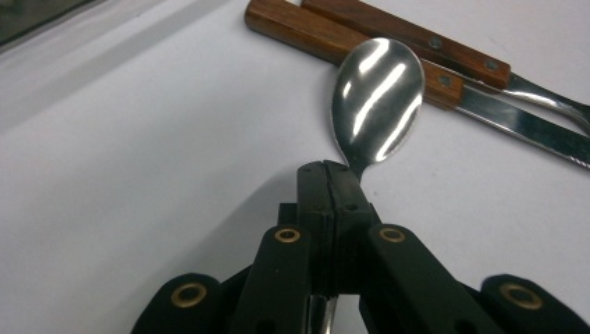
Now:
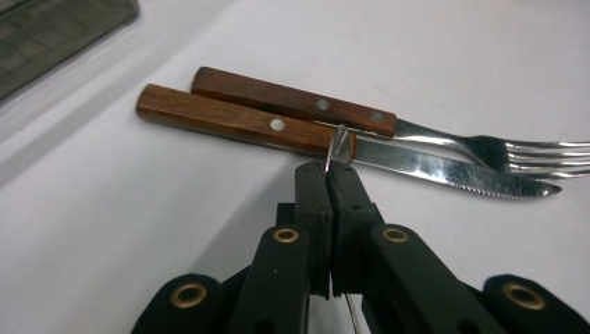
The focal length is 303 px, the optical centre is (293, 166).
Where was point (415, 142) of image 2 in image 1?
[525, 100]
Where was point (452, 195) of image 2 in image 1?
[555, 162]
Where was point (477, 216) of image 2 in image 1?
[582, 190]
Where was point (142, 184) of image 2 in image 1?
[242, 91]
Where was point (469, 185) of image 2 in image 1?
[580, 156]
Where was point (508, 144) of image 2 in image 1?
out of view
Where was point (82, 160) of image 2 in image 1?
[188, 59]
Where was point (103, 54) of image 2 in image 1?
out of view
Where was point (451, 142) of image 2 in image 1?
[568, 107]
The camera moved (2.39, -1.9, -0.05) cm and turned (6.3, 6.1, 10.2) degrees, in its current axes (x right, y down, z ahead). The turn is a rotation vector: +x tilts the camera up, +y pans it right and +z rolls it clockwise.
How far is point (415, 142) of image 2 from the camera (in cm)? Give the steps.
In image 1: (525, 100)
Lens distortion: small
With the camera's turn undone = (525, 100) rotated by (-6.3, -6.1, -10.2) degrees = (462, 104)
Shift in x = 462 − 415 = 47 px
Pixels from centre = 462 − 293 = 169 px
Depth = (focal length × move right − pixels from centre × move ahead) / shift = (303 × 2.39 − 169 × (-0.05)) / 47 = (724.17 − (-8.45)) / 47 = 732.62 / 47 = 15.6 cm
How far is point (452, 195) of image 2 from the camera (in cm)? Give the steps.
In image 1: (555, 162)
Lens distortion: small
With the camera's turn undone = (555, 162) rotated by (-6.3, -6.1, -10.2) degrees = (501, 154)
Shift in x = 501 − 452 = 49 px
Pixels from centre = 501 − 293 = 208 px
Depth = (focal length × move right − pixels from centre × move ahead) / shift = (303 × 2.39 − 208 × (-0.05)) / 49 = (724.17 − (-10.4)) / 49 = 734.57 / 49 = 15.0 cm
